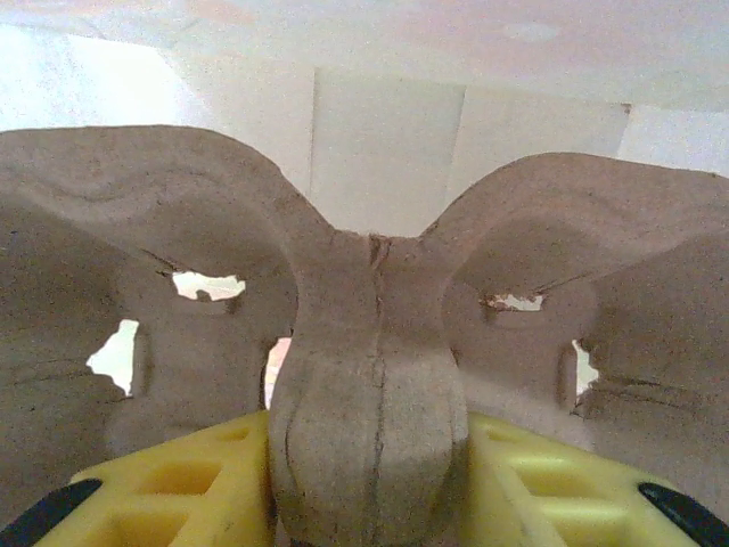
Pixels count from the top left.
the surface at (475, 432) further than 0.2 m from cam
nope
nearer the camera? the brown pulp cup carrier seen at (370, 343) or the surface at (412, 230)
brown pulp cup carrier seen at (370, 343)
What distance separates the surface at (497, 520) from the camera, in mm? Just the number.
63
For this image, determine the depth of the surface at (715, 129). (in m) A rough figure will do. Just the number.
0.19
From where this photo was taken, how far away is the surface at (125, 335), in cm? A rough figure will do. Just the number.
11
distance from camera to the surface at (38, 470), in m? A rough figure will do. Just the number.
0.10
